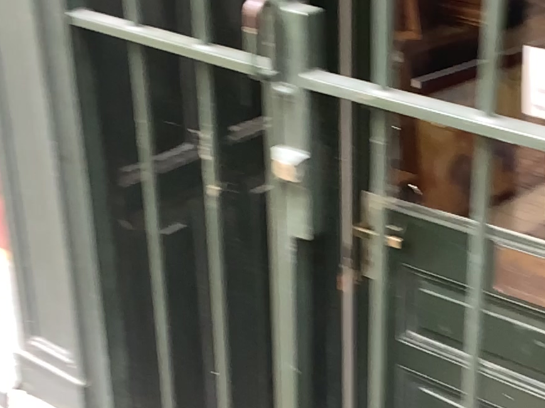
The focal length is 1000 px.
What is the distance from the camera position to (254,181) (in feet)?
6.31

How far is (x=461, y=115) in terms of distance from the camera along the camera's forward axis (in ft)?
3.59

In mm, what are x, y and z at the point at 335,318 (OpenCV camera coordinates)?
(136, 248, 2179)

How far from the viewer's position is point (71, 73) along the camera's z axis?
1504 mm

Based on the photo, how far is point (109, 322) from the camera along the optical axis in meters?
1.73

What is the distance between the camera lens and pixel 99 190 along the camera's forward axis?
5.31 feet

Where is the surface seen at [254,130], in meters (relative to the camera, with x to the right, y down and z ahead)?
(-0.03, -0.14, 1.86)

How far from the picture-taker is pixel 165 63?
1709mm

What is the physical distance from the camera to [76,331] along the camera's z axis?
1663mm

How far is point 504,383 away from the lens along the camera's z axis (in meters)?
1.94

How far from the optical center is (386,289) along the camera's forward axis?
6.87ft
